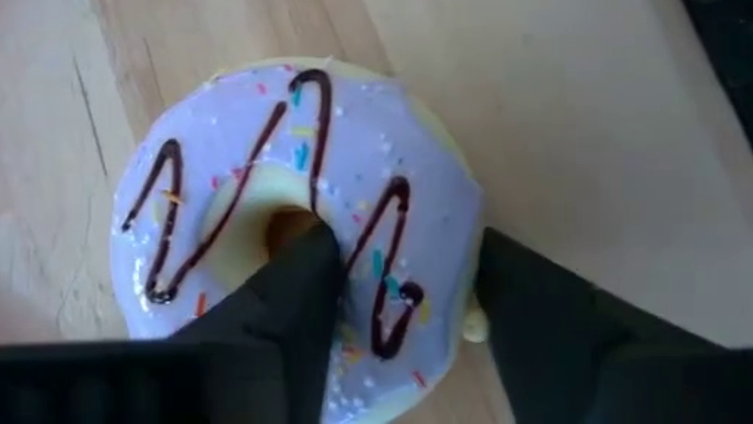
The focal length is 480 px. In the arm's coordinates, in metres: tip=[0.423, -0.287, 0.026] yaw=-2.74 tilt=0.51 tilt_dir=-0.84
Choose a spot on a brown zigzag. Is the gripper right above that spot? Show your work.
Brown zigzag: pixel (321, 129)
Where the gripper would land: (411, 246)
Gap right in the picture ≈ -0.016 m
Gap up in the picture ≈ 0.023 m
Picture right, in the arm's axes = (cos(yaw), sin(yaw)) = (cos(-2.74), sin(-2.74)) = (-0.920, -0.391)
Picture up, in the arm's axes = (-sin(yaw), cos(yaw)) = (0.391, -0.920)
Move = gap right × picture right + gap up × picture up = -0.016 × (-0.920, -0.391) + 0.023 × (0.391, -0.920) = (0.024, -0.015) m
New position = tip + move = (0.423, -0.287) + (0.024, -0.015) = (0.447, -0.302) m
Distance to move = √(0.024² + (-0.015)²) = 0.028 m
Lined up (within 0.02 m)? 0.028 ≥ 0.02, so no
